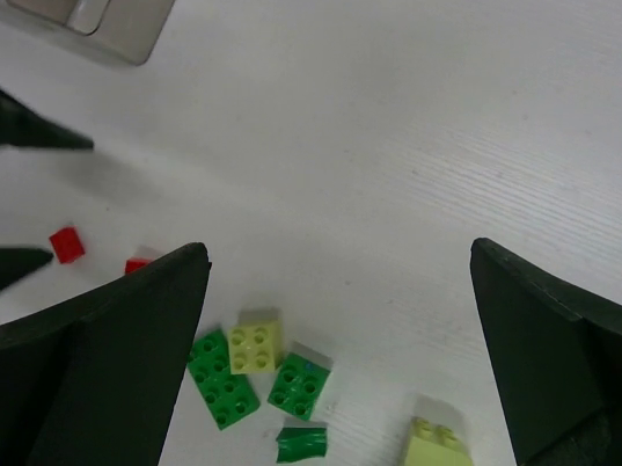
In this wrist-cam shot, is the tiny red brick seen at (x=67, y=245) on the left or the right side of the fingers?

left

Could you tell me how far to the left or right the small green brick seen at (x=229, y=397) is from the fingers? Report lengths in centimetres.

left 8.2 cm

Is the tiny red brick seen at (x=67, y=245) still farther away than 6 cm along the line the tool tip is pointing? Reply YES or NO.

YES

